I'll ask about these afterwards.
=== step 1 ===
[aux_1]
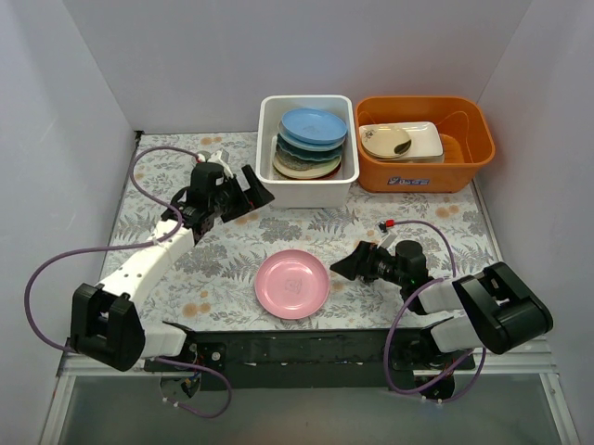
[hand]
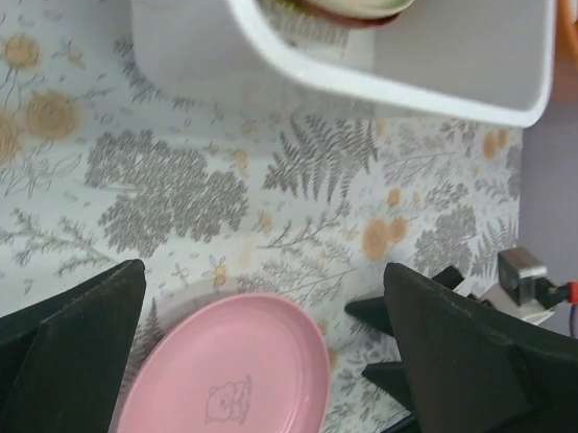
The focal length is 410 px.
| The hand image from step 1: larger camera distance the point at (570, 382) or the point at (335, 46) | the point at (335, 46) |
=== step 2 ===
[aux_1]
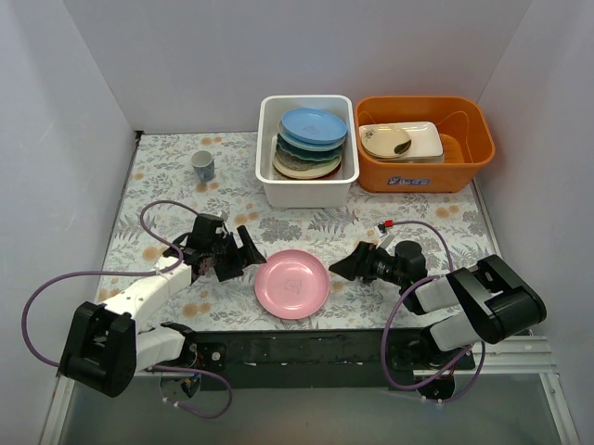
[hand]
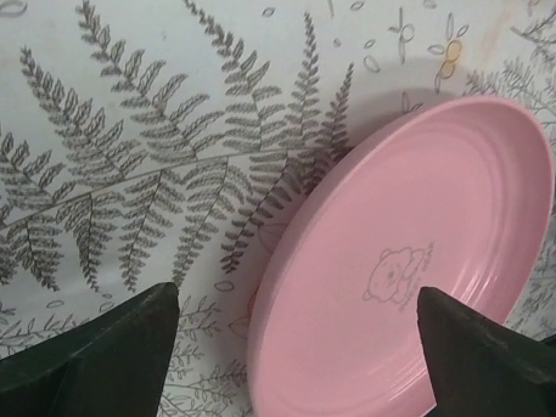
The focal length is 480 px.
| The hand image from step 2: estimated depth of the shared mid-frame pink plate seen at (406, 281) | 25.6 centimeters |
